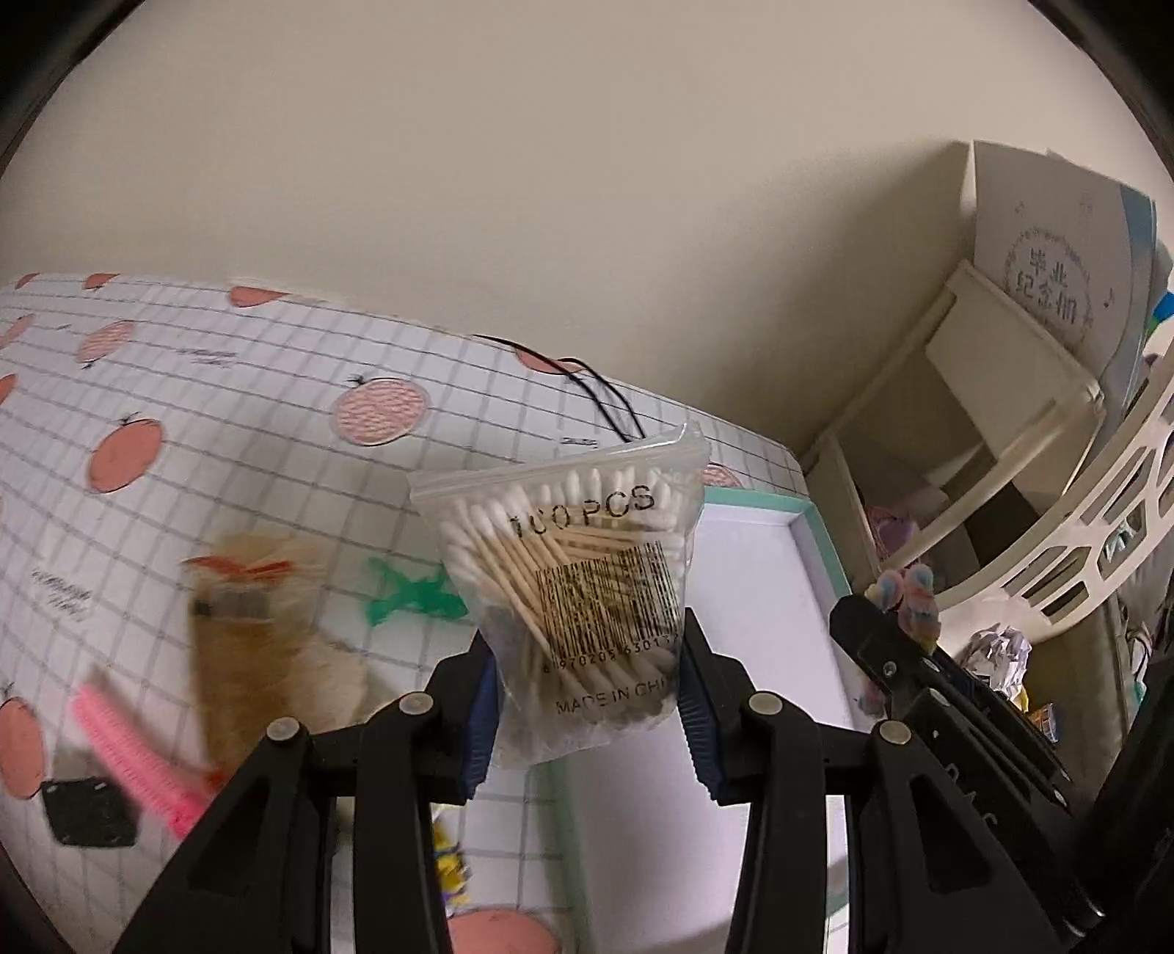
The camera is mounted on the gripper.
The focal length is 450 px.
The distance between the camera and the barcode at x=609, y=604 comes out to 10.7 cm.
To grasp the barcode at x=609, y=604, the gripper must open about 3.3 cm.
